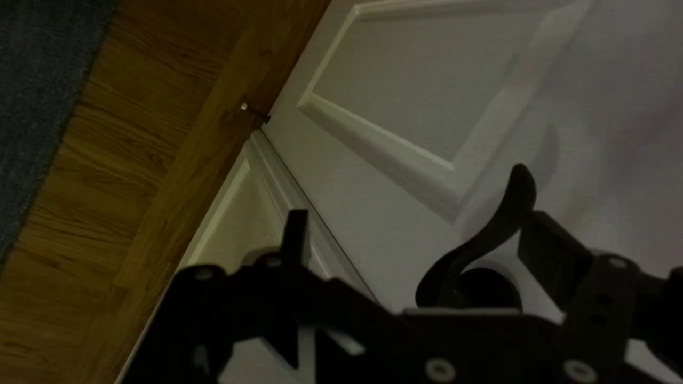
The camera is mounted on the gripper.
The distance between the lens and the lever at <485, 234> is 23 centimetres.
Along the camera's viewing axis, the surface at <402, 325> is 8 centimetres out.
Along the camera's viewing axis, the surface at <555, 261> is 13 centimetres out.
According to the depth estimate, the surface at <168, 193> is 108 centimetres from the camera.
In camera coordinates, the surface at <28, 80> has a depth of 88 centimetres.
